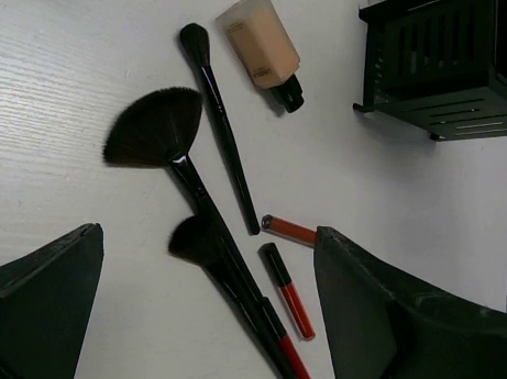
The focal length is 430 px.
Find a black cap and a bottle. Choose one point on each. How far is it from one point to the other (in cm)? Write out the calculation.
Black cap: at (287, 93), depth ≈ 36.0 cm
Bottle: at (253, 28), depth ≈ 32.6 cm
Offset in the image plane ≈ 5.3 cm
Depth offset = 36.0 − 32.6 = 3.4 cm
Straight-line distance = √(offset in the image plane² + depth offset²) = √(5.3² + 3.4²) = 6.3 cm
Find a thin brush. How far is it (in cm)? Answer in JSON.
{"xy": [194, 38], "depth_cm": 31.4}
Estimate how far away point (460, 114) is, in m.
0.432
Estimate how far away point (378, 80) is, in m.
0.446
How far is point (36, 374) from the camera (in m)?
0.099
